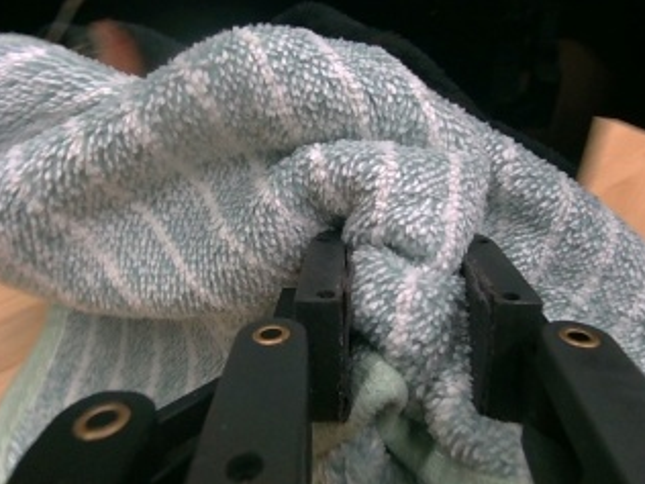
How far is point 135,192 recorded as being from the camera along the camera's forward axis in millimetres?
99

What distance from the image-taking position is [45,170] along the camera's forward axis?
94mm

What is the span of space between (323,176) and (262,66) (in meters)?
0.024

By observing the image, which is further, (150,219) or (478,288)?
(150,219)

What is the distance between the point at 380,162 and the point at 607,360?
5.1cm

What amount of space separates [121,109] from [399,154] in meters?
0.057

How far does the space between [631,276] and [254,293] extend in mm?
81

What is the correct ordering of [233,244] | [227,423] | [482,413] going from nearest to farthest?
[227,423] < [482,413] < [233,244]

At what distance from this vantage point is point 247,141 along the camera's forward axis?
0.309 ft

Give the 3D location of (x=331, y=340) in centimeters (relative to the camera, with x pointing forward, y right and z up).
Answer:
(7.2, 0.2, -1.6)

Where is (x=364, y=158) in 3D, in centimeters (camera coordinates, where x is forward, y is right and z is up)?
(8.8, 0.8, 1.7)

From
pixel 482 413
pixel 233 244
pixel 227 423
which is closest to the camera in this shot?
pixel 227 423

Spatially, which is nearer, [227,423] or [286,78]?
[227,423]

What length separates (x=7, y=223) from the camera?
0.096 metres

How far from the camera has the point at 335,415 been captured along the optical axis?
0.247ft

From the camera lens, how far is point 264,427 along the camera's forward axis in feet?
0.172

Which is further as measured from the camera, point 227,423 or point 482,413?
point 482,413

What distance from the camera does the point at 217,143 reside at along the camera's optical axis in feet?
0.311

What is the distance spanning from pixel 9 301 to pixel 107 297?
98 millimetres

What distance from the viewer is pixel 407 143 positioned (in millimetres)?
93

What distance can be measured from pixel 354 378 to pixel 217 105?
0.059m

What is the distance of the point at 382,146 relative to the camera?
0.090 m

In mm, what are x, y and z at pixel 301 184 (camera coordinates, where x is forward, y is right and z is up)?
(92, -4, 12)
